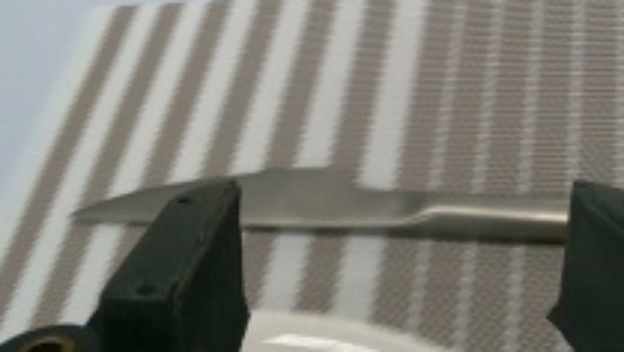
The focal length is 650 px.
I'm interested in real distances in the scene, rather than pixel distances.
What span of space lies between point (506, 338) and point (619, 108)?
0.076m

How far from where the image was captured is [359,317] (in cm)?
17.8

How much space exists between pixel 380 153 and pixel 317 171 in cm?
2.1

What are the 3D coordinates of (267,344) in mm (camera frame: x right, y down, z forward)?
(-11, 41, 159)

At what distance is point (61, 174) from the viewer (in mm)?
245

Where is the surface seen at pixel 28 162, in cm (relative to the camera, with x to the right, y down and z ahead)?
(-10.8, -0.5, 25.4)

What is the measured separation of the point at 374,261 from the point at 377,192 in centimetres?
2.2

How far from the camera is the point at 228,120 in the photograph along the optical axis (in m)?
0.231

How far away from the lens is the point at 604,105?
0.186m

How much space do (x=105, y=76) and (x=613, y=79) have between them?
0.188m

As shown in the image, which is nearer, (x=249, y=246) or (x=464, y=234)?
(x=464, y=234)

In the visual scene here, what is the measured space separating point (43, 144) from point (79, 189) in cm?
3.2

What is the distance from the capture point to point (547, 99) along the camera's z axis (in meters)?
0.193

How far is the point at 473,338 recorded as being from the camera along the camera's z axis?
16.5cm

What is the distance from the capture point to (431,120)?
0.203 m

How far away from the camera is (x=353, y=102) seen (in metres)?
0.217

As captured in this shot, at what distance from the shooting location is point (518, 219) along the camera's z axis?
0.575 ft

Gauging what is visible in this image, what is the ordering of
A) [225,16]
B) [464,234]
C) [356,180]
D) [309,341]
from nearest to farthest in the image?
[309,341]
[464,234]
[356,180]
[225,16]

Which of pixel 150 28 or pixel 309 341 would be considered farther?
pixel 150 28

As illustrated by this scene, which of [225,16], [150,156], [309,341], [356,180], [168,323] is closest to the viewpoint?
[168,323]

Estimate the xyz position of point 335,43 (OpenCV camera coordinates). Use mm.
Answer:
(9, -47, 233)

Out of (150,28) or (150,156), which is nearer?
(150,156)

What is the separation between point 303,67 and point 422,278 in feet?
0.305
